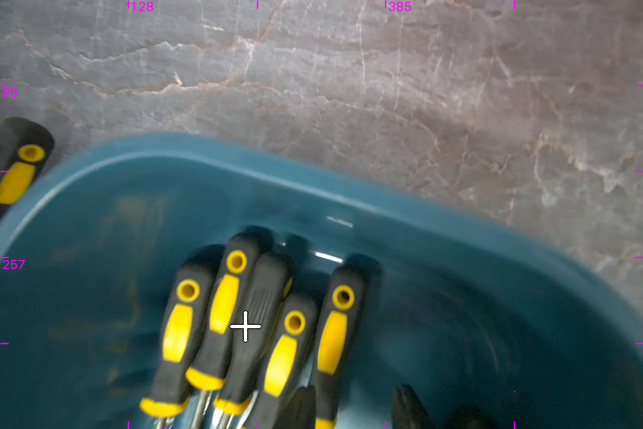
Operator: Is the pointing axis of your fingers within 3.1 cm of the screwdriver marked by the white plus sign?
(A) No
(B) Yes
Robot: (A) No
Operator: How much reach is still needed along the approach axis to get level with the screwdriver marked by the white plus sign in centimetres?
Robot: 2.0 cm
